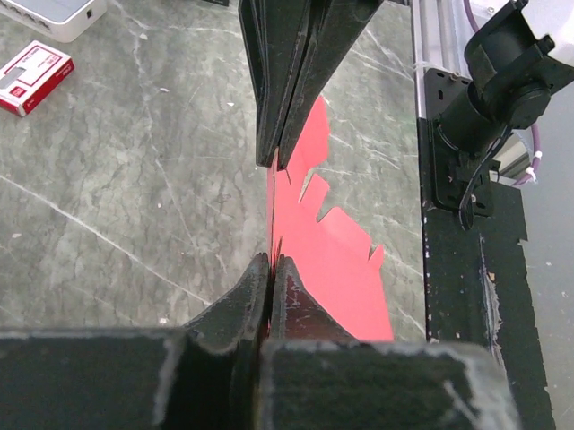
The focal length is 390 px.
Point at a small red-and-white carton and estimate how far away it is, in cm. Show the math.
Location: (32, 73)
Edges: (10, 61), (45, 96)
Size in pixels = √((45 - 10)² + (96 - 61)²) = 49 px
True size ≈ 4.3 cm
Distance from the camera = focal length × true size / size in pixels = 390 × 4.3 / 49 = 34.2 cm
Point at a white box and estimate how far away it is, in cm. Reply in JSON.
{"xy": [59, 18], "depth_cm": 36.7}
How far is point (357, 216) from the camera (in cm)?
37.9
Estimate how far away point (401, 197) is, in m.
0.402
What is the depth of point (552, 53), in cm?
30.4
